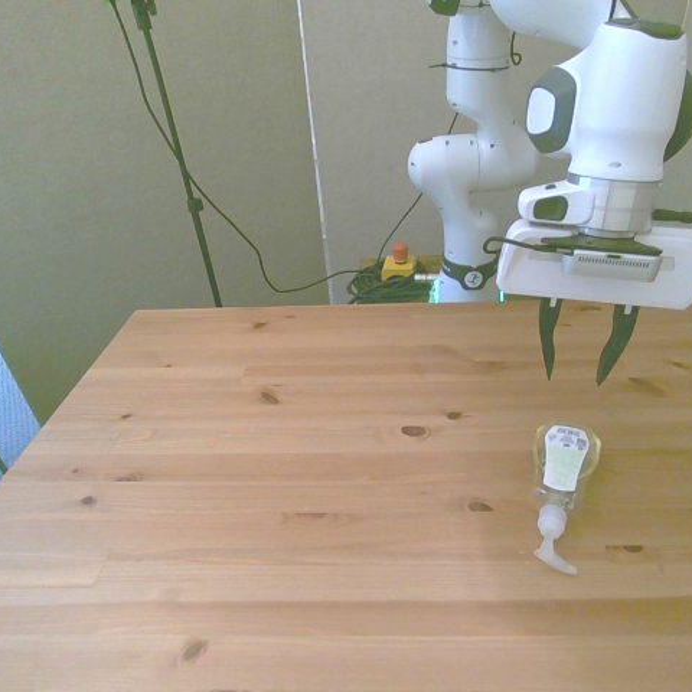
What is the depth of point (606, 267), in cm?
56.8
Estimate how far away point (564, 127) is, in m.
0.548
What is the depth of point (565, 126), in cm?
54.7
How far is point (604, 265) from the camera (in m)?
0.568
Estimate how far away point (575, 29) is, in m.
0.686
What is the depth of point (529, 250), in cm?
57.6
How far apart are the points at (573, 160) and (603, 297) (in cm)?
13.9
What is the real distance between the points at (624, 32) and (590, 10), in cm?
22.6
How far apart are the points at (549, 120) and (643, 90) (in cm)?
9.6
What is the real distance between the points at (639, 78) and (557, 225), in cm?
13.9
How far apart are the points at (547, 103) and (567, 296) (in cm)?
19.1
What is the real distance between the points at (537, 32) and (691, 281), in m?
0.375
